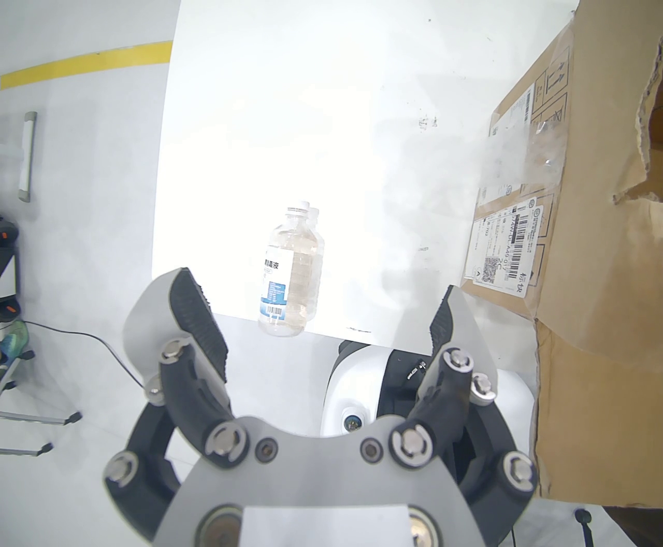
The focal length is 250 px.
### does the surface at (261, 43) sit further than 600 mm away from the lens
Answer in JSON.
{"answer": false}

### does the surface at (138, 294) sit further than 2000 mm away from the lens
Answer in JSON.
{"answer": false}

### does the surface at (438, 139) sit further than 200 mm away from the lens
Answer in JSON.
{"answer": true}

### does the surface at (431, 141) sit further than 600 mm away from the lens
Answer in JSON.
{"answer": false}

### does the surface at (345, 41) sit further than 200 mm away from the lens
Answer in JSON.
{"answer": true}

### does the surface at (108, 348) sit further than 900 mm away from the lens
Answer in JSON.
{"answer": true}

